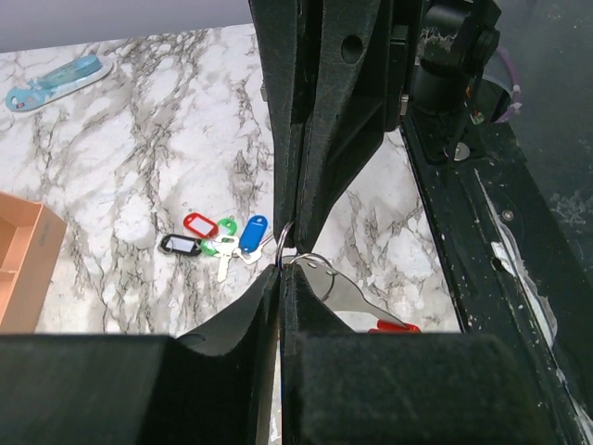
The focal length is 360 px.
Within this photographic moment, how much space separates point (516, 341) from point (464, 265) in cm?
8.2

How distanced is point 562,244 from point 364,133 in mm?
308

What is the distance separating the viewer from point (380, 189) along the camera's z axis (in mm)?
420

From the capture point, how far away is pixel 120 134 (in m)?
0.500

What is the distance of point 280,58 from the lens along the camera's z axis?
136 millimetres

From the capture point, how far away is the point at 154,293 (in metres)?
0.373

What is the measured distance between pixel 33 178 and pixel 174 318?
11.58 inches

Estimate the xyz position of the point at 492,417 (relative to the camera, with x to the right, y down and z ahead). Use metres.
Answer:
(0.016, 0.015, 0.029)

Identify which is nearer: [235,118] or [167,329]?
[167,329]

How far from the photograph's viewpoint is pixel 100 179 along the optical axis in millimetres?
460

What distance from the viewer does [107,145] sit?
0.491m

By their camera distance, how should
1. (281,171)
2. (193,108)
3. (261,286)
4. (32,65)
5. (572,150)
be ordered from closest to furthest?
(261,286), (281,171), (572,150), (193,108), (32,65)

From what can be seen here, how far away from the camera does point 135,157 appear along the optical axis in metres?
0.476

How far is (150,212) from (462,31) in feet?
1.264

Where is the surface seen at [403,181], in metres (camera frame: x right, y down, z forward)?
(0.121, -0.054, 0.424)

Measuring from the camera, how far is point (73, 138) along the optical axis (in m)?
0.503

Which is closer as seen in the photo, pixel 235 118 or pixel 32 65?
pixel 235 118

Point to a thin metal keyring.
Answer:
[281, 243]
